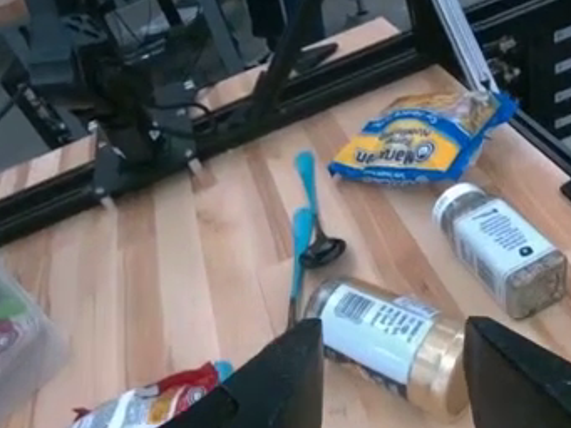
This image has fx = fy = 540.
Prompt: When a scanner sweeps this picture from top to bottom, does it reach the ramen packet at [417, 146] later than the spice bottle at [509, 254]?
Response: No.

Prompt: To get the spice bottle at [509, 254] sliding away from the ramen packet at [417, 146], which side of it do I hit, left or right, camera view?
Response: Left.

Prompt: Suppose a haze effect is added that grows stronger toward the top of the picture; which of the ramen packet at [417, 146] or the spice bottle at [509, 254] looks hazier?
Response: The ramen packet.

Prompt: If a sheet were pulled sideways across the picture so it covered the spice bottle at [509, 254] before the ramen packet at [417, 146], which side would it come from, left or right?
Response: Right.

